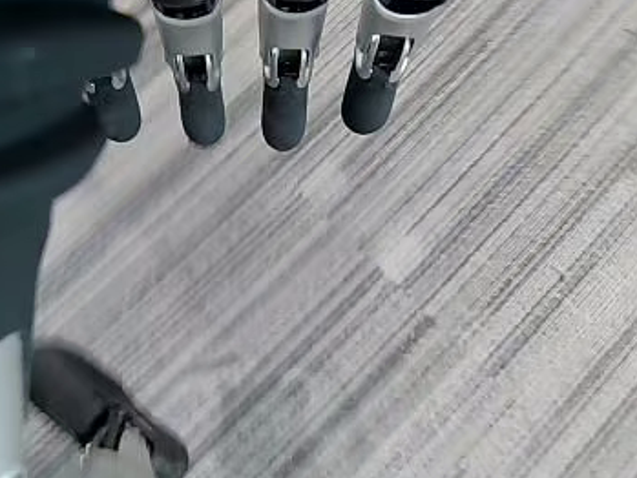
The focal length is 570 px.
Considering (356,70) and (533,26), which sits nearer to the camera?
(356,70)

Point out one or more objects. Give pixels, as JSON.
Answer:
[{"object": "striped floor", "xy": [559, 270]}]

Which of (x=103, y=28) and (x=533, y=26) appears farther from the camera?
(x=533, y=26)

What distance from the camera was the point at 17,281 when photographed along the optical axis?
0.05 meters

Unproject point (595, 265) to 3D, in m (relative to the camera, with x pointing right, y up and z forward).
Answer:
(0.299, -0.031, 0.679)

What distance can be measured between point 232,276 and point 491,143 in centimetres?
33.2

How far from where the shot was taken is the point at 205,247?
61.3 centimetres

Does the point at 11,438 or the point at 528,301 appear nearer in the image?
the point at 11,438

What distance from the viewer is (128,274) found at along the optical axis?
1.943 feet

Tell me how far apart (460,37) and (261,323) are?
41.6cm

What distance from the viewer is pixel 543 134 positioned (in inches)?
27.93

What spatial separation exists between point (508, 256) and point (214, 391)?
35.1 cm

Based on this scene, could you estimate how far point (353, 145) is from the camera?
2.200ft

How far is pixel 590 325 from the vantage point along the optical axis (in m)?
0.66

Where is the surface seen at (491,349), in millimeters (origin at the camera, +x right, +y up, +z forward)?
(181, -119, 637)

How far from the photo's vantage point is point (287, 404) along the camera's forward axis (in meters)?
0.59

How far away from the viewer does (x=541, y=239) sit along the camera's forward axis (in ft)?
2.22

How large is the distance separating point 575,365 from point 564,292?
78mm
